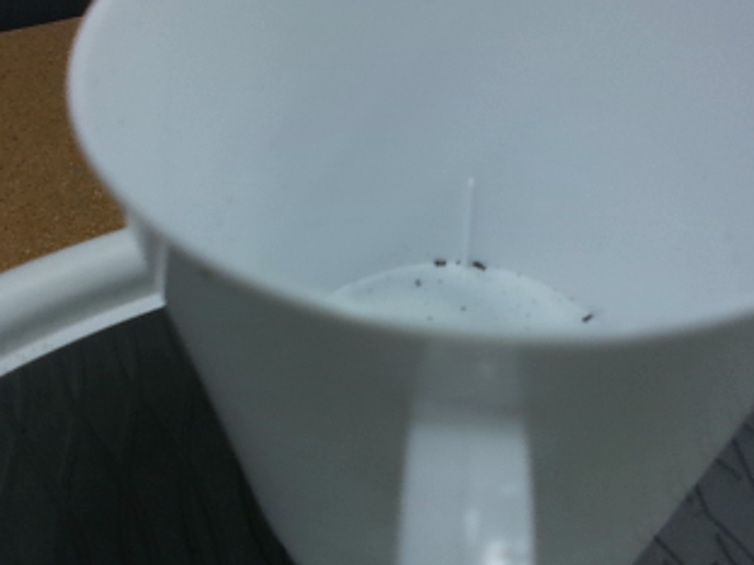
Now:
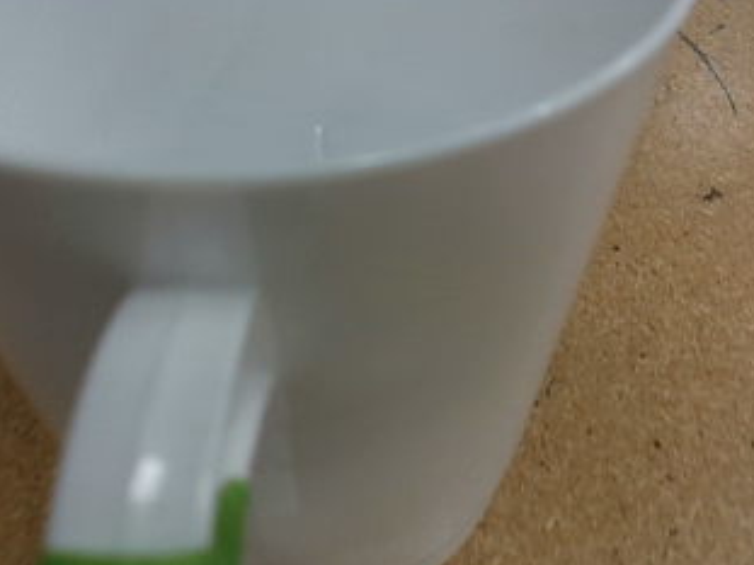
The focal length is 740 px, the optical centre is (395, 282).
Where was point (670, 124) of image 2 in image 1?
out of view
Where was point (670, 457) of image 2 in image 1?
out of view
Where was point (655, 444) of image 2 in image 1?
out of view
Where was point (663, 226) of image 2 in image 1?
out of view
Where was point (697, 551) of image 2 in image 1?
out of view
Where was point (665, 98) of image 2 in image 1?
out of view
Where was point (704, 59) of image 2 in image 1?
out of view
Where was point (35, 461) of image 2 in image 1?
hidden
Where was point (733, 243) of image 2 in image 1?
out of view
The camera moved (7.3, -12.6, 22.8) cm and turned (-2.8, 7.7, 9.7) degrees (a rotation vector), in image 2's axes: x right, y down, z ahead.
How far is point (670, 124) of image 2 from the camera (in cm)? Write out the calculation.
Same point in image 1: out of view, so can't triangulate
Estimated depth: about 30.5 cm
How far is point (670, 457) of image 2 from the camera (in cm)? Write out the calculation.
Same point in image 1: out of view, so can't triangulate
Estimated depth: about 20.9 cm
